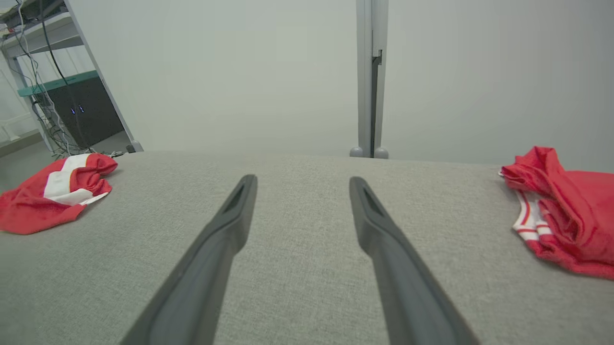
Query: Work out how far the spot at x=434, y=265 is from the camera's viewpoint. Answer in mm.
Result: 208 mm
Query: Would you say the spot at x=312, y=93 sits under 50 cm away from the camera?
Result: No
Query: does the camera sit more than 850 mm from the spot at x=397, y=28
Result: No
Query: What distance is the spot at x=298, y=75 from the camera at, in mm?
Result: 642 mm
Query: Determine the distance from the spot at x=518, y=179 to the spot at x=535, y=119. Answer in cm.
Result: 38.5 cm
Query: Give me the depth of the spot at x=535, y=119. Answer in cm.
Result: 50.7 cm
